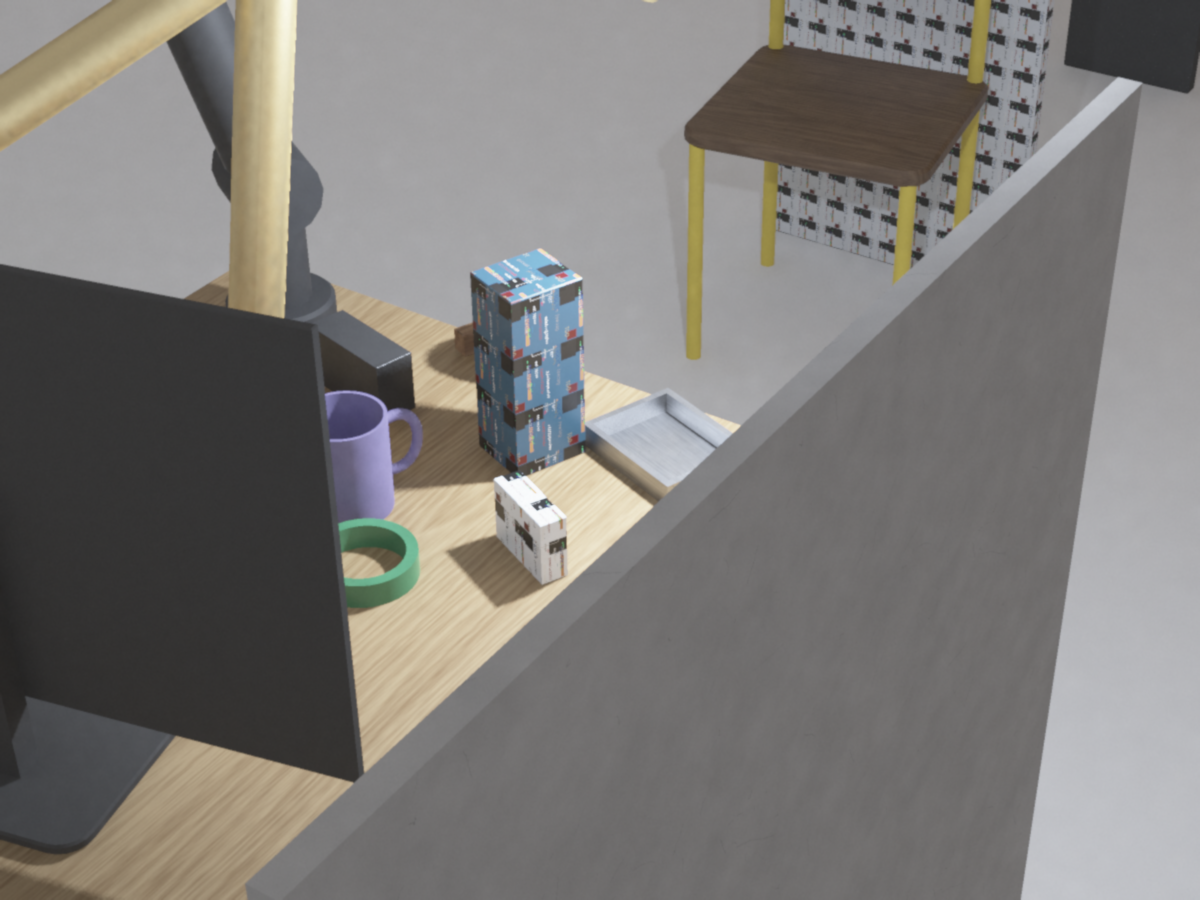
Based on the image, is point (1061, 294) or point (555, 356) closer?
point (1061, 294)

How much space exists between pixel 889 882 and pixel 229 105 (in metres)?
0.95

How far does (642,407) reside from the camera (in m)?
1.98

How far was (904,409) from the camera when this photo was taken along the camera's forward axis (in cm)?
137.0

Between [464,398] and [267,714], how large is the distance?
615mm

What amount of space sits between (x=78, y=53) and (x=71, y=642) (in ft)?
1.61

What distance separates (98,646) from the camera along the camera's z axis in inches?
59.08

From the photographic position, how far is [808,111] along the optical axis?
357.7 cm

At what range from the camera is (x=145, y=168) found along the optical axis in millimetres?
4446

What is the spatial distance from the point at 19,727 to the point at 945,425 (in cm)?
73.1

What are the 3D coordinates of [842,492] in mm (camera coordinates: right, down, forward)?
(156, 27, 1321)

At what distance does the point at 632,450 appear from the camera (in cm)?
194.7

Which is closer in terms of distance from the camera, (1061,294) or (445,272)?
(1061,294)

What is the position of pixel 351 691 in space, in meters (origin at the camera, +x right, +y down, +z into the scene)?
(-0.173, 0.168, 1.432)

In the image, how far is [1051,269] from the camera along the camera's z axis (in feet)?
5.06

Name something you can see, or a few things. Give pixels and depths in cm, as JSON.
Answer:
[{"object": "box", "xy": [529, 361], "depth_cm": 185.2}, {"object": "mug", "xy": [365, 453], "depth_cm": 181.3}]

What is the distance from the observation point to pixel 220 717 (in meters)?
1.50

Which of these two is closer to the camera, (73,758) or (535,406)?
(73,758)
